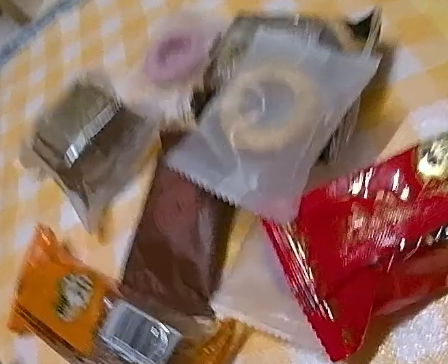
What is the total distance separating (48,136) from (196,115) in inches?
3.70

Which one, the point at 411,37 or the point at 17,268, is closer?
the point at 411,37

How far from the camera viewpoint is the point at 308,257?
137 mm

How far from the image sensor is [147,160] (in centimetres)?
22.6

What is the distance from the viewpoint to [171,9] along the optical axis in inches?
11.32

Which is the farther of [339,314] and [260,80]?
[260,80]

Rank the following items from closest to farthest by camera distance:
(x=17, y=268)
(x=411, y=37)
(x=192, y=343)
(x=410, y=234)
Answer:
(x=410, y=234), (x=192, y=343), (x=411, y=37), (x=17, y=268)

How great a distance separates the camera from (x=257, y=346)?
0.157 meters

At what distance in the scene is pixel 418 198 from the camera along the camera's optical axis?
0.125 m

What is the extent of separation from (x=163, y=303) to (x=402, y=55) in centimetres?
16.8

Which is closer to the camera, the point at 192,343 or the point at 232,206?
the point at 192,343

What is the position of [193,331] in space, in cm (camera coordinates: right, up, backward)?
(-1.2, -5.7, -15.4)

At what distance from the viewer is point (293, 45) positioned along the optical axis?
18.4 centimetres

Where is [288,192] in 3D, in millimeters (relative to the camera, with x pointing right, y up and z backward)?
(23, -3, -151)

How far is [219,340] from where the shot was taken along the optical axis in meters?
0.155

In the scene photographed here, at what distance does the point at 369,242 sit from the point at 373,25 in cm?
11.4

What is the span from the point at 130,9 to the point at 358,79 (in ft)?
0.713

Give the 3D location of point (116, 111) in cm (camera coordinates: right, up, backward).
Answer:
(-5.6, 3.9, -21.9)

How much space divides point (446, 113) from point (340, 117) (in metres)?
0.056

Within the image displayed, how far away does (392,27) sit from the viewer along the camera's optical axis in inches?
7.98

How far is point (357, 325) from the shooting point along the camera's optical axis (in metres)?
0.128

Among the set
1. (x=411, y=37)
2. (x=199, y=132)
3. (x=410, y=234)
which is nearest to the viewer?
(x=410, y=234)

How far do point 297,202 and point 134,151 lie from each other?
105mm
